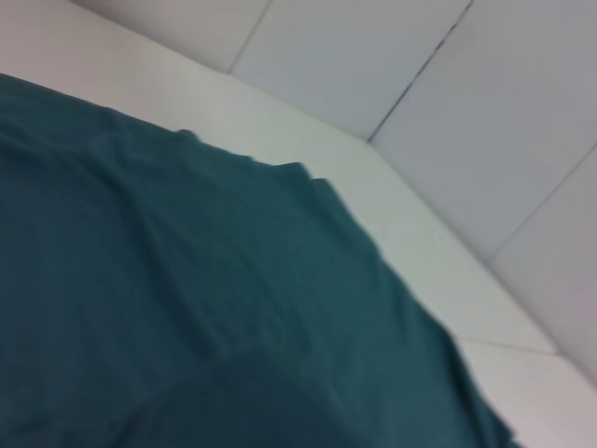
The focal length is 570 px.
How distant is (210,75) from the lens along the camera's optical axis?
2.986 feet

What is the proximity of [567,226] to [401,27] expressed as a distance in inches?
18.28

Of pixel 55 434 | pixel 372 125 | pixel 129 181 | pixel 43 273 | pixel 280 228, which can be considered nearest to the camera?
pixel 55 434

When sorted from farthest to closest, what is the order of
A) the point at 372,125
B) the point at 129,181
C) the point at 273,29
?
the point at 372,125 → the point at 273,29 → the point at 129,181

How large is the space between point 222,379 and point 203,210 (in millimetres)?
205

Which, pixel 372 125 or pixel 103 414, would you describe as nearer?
pixel 103 414

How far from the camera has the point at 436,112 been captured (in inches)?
43.70

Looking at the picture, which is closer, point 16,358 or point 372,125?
point 16,358

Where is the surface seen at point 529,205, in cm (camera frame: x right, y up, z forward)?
(39.1, 3.7, 94.4)

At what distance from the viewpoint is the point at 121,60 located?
726 mm

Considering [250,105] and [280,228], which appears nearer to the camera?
[280,228]

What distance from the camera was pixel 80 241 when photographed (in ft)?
1.258

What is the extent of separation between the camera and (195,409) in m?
0.321

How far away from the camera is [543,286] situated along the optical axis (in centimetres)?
90.4

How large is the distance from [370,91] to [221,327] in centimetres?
83.4

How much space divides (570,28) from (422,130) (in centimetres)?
30.5

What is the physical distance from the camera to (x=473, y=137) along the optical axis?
1042 mm

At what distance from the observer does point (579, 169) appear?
35.16 inches

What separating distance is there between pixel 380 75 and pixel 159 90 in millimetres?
533

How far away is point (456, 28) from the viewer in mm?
1107

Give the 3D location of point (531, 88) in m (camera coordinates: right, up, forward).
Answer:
(0.405, 0.238, 0.974)

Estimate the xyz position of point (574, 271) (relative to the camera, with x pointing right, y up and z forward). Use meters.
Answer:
(0.429, -0.066, 0.873)

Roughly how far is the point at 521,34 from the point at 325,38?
34.3 centimetres
